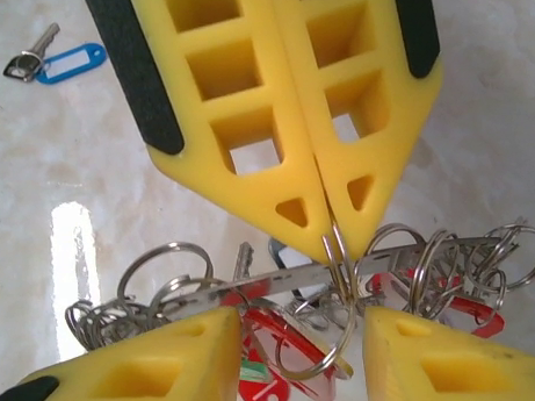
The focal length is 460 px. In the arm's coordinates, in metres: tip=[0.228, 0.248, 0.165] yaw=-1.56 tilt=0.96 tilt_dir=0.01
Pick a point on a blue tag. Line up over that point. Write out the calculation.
Blue tag: pixel (85, 58)
Spot straight below the gripper: (298, 376)
Gap right in the image ≈ -0.147 m
Gap up in the image ≈ 0.198 m
Image right, in the arm's axes = (cos(yaw), sin(yaw)) = (cos(-1.56), sin(-1.56)) = (0.011, -1.000)
Image up, in the arm's axes = (-sin(yaw), cos(yaw)) = (1.000, 0.011)
Move = gap right * image right + gap up * image up = -0.147 * (0.011, -1.000) + 0.198 * (1.000, 0.011) = (0.196, 0.149) m
Target = tip + move = (0.228, 0.248) + (0.196, 0.149) = (0.424, 0.397) m
Distance to move = sqrt(0.196^2 + 0.149^2) = 0.246 m
Already lined up (within 0.02 m)? 0.246 >= 0.02, so no
